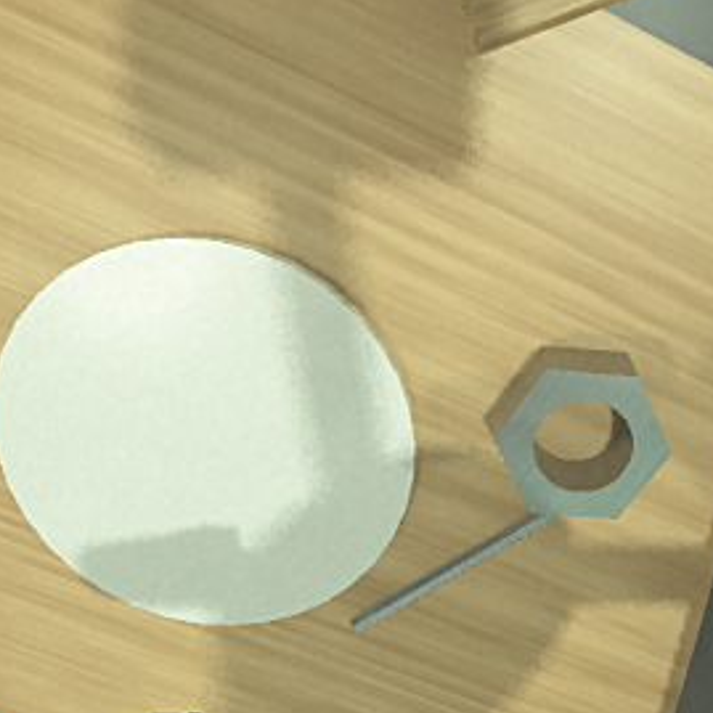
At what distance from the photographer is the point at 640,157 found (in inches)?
7.46

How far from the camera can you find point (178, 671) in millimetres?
240

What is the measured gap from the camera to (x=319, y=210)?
0.661 feet

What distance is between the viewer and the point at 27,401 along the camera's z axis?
218mm

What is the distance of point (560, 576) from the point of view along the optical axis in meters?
0.219

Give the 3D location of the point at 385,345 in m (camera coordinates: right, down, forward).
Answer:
(0.007, -0.002, 0.208)

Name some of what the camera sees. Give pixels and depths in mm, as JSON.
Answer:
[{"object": "nut", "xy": [597, 473], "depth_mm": 201}, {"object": "coaster", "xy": [205, 430], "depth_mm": 215}]

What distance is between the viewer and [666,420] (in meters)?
0.204

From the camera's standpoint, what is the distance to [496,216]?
0.645 feet

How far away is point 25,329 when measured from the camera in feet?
0.699
